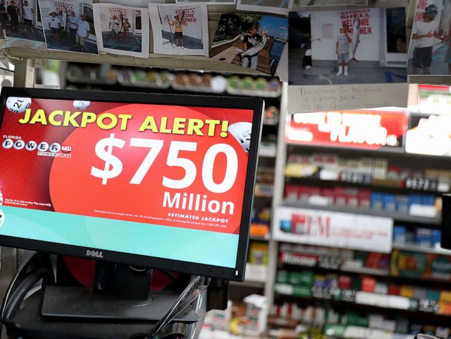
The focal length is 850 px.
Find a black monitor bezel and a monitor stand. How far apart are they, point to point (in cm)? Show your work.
Black monitor bezel: pixel (118, 255), depth ≈ 143.6 cm
Monitor stand: pixel (114, 297), depth ≈ 148.4 cm
Offset across the image ≈ 8.1 cm
Depth offset = 148.4 - 143.6 = 4.8 cm
Total distance = √(offset across the image² + depth offset²) = √(8.1² + 4.8²) = 9.4 cm
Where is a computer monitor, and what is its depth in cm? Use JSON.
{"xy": [124, 177], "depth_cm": 147.0}
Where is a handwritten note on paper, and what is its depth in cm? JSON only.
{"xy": [346, 96], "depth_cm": 141.2}
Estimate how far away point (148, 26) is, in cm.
151.3
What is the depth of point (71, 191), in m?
1.494
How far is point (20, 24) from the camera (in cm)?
158.6
